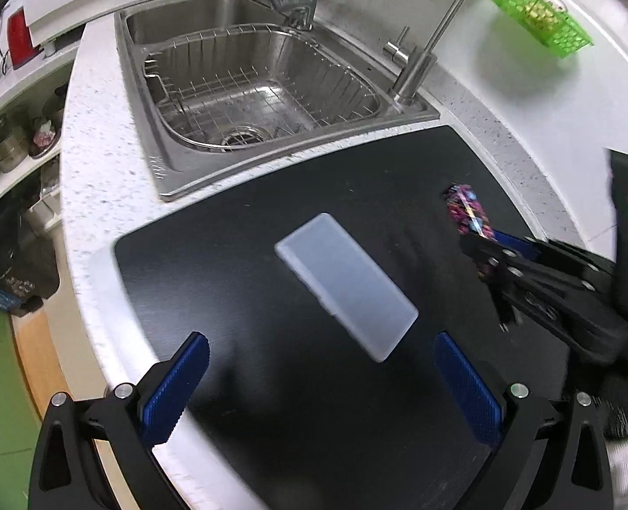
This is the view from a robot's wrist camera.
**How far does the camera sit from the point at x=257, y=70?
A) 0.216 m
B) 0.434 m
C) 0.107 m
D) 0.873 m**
B

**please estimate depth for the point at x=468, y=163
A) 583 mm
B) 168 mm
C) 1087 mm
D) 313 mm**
D

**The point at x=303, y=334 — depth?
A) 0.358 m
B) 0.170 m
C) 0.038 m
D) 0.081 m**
B

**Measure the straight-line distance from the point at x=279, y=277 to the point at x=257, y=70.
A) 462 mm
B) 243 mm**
A

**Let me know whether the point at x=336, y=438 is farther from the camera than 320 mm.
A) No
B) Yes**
A

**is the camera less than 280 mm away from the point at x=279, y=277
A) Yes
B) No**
A

